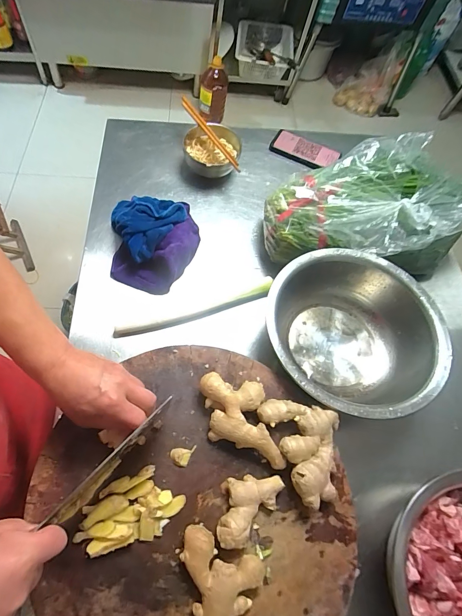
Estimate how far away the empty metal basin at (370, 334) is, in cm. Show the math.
Edge pixels: (268, 334), (449, 334)
Physical span ≈ 31.4 cm
Span in the image = 449 − 268 = 181 px
Focal length ≈ 330 px
Distance from the camera = focal length × physical span ÷ span in the image = 330 × 31.4 ÷ 181 = 57.2 cm
